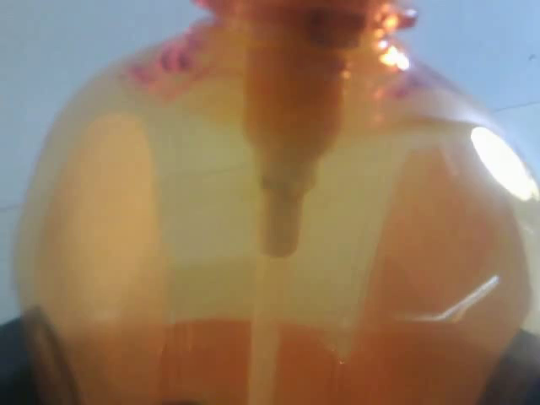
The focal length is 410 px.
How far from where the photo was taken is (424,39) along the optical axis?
565mm

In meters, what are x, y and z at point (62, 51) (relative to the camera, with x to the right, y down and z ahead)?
(-0.148, -0.096, 0.303)

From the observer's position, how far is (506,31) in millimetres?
670

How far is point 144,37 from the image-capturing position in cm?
33.3

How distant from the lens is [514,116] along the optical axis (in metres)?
0.834

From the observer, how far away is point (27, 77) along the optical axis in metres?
0.299

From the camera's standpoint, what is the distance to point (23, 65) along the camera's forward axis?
29.3 cm

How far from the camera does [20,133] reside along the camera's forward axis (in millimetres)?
317

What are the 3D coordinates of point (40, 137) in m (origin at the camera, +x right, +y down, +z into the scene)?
(-0.178, -0.036, 0.328)

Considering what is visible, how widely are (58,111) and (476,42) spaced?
0.595m

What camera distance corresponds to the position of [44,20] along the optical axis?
285 mm

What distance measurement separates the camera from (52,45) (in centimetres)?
29.7

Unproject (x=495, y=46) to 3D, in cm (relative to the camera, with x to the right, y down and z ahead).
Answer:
(36.7, -22.0, 67.6)

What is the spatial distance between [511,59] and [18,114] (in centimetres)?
75.1
